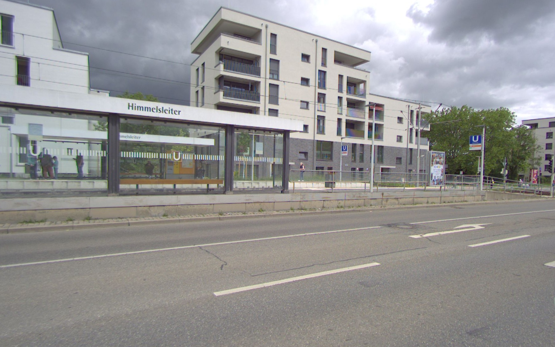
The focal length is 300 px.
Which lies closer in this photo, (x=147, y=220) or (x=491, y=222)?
(x=147, y=220)

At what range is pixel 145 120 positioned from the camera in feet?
30.2

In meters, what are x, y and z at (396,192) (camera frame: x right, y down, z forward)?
(5.92, 0.89, 15.20)

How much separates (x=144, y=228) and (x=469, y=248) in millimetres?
7906

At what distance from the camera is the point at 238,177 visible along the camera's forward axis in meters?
24.9

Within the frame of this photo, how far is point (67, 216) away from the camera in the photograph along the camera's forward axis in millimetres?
8114

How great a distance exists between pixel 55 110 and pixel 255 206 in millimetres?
6515

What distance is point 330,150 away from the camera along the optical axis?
41.9m

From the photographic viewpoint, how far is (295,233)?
790cm

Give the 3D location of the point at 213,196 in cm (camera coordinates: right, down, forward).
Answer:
(-216, 74, 1024)

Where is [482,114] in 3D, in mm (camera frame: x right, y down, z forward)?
(44067, -12039, 66153)

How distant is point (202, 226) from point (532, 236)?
8.80m

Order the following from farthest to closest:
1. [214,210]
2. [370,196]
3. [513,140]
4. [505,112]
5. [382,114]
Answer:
[513,140] → [505,112] → [382,114] → [370,196] → [214,210]

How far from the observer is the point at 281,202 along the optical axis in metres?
11.7

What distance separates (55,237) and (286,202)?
7.31 metres

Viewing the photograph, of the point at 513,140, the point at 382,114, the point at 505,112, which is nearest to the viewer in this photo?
the point at 382,114

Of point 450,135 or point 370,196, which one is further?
point 450,135

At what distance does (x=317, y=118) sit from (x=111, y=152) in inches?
1349

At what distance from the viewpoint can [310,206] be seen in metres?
12.5

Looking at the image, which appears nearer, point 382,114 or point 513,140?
point 382,114

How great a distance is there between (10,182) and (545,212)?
2507cm

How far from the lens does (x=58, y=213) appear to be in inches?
316

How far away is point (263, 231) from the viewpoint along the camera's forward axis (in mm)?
8082
